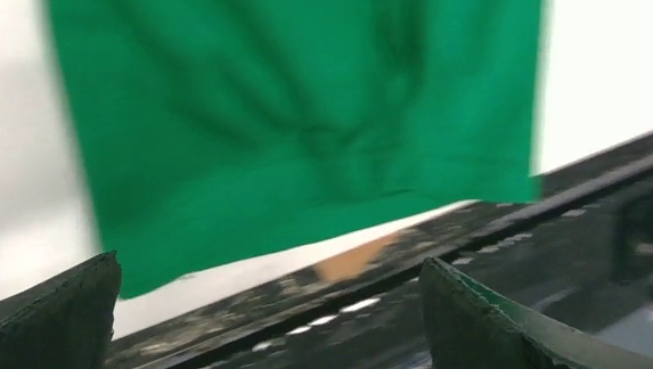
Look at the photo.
1. What distance separates the point at (408,230) from the camera (cm)? No need to be exact. Format: JSON
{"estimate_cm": 26}
2. What depth would a depth sensor at the camera report for the point at (348,169) (cm)? No need to be exact. Format: JSON
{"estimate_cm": 22}
3. From the camera's point of view, is the point at (79,296) more than 20 cm away? Format: JSON
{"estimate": false}
4. checking depth order, the point at (150,15) or the point at (595,204) nearer the camera? Format: JSON
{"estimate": "point at (150,15)"}
